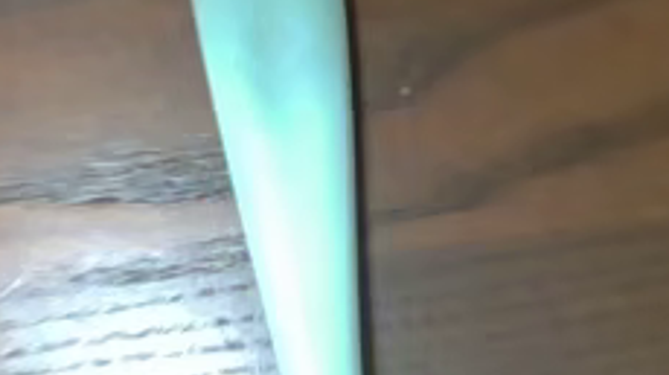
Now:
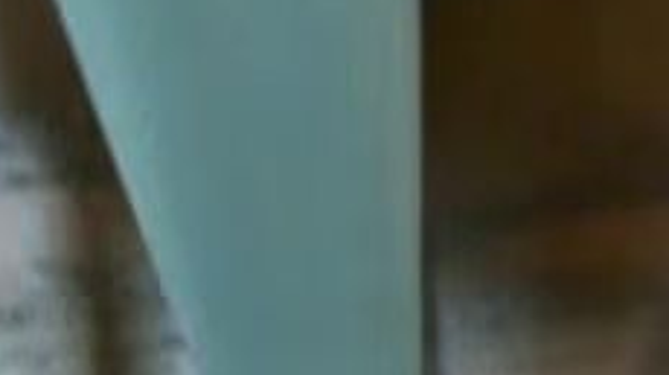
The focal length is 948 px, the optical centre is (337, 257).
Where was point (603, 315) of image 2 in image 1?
[448, 269]
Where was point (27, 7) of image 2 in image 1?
[196, 121]
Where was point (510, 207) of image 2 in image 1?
[400, 212]
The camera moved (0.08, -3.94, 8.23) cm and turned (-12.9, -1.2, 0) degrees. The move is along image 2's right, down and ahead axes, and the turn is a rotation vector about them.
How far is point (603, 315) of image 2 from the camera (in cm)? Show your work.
In image 1: (448, 269)
Lens distortion: small
Corrected for the turn = (448, 269) rotated by (12.9, 1.2, 0) degrees = (471, 52)
Disparity in y = 52 − 315 = -263 px
Pixels from centre = 52 − 257 = -205 px
Depth = (focal length × move down − pixels from centre × move ahead) ÷ disparity = (948 × (-3.94) − (-205) × 8.23) ÷ (-263) = (-3735.12 − (-1687.15)) ÷ (-263) = -2047.97 ÷ (-263) = 7.8 cm
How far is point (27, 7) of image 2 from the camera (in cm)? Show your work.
In image 1: (196, 121)
Lens distortion: small
Corrected for the turn = (196, 121) rotated by (12.9, 1.2, 0) degrees = (208, -107)
Disparity in x = 208 − 27 = 181 px
Pixels from centre = 208 − 337 = -129 px
Depth = (focal length × move right − pixels from centre × move ahead) ÷ disparity = (948 × 0.08 − (-129) × 8.23) ÷ 181 = (75.84 − (-1061.67)) ÷ 181 = 1137.51 ÷ 181 = 6.3 cm
